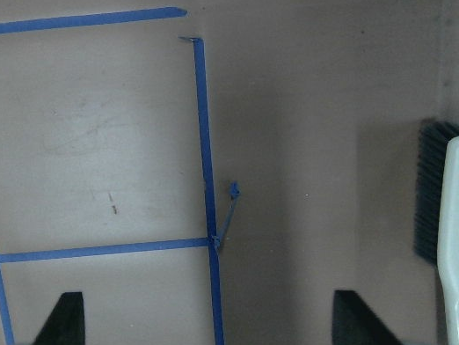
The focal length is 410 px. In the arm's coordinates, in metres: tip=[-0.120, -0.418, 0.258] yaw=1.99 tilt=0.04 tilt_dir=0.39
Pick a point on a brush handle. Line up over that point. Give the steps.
Brush handle: pixel (448, 235)
Spot straight below the gripper: (193, 169)
Gap right in the picture ≈ 0.238 m
Gap up in the picture ≈ -0.059 m
Picture right, in the arm's axes = (cos(yaw), sin(yaw)) = (cos(1.99), sin(1.99)) = (-0.407, 0.913)
Picture up, in the arm's axes = (-sin(yaw), cos(yaw)) = (-0.913, -0.407)
Move = gap right × picture right + gap up × picture up = 0.238 × (-0.407, 0.913) + (-0.059) × (-0.913, -0.407) = (-0.043, 0.241) m
Goal = tip + move = (-0.120, -0.418) + (-0.043, 0.241) = (-0.163, -0.177) m
Distance to move = √((-0.043)² + 0.241²) = 0.245 m
Lined up to begin with (within 0.02 m)? 0.245 ≥ 0.02, so no
